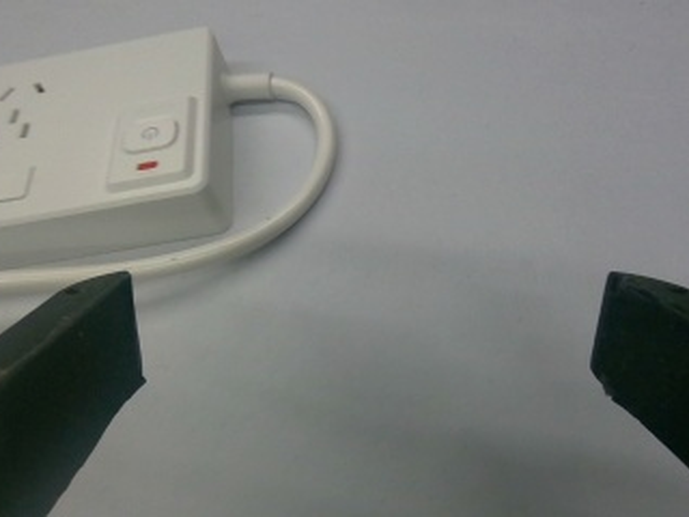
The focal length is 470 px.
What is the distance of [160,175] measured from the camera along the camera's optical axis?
14.7 centimetres

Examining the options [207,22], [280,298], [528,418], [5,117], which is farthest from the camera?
[207,22]

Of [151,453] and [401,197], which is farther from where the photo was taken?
[401,197]

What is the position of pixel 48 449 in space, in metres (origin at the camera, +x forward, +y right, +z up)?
(0.064, -0.042, -0.027)

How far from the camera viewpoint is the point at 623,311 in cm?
8.5

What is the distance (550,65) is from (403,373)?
0.461ft

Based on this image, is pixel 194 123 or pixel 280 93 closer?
pixel 194 123

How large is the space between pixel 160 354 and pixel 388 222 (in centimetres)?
8.6

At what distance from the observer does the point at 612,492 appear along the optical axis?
116 mm

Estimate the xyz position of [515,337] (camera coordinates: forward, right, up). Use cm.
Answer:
(13.8, 4.9, -2.3)

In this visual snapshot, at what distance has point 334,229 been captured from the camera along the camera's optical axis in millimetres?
162

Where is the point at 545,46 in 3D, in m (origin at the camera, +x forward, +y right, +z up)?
(0.198, 0.083, 0.088)

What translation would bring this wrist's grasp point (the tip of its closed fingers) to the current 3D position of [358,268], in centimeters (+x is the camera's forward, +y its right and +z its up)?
(4.1, 0.1, 0.3)

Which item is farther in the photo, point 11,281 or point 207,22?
point 207,22

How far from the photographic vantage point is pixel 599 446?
12.2 cm

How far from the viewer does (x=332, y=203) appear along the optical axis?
16.7 centimetres

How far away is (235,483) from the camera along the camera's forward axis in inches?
4.89

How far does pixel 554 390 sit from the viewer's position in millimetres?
129

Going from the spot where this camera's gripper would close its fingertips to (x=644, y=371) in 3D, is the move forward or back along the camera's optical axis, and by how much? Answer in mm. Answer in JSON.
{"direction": "back", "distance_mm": 31}

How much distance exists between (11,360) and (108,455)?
3.38 inches

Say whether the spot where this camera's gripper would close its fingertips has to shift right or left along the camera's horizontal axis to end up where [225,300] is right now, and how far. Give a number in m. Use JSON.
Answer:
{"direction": "left", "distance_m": 0.042}

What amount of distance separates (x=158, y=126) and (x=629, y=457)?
169 millimetres

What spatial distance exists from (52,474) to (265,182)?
0.415 ft

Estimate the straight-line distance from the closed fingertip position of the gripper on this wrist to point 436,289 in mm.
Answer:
43

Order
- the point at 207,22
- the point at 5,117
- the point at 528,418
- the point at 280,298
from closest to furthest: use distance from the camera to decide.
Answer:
the point at 528,418 → the point at 280,298 → the point at 5,117 → the point at 207,22

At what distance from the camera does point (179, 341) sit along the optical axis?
0.478ft

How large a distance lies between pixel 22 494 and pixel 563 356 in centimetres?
12.8
